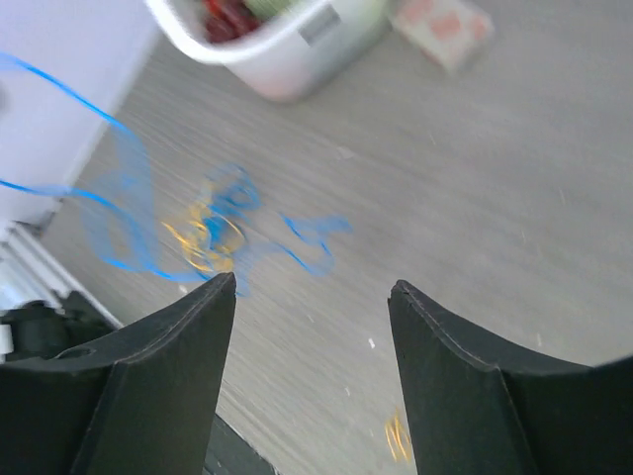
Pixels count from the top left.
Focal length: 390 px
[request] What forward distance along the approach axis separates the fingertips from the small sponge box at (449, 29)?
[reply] 0.41 m.
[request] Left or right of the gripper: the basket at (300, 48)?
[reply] Left.
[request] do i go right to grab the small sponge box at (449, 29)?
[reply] Yes.
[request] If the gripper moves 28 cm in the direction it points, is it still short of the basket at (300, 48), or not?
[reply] Yes.
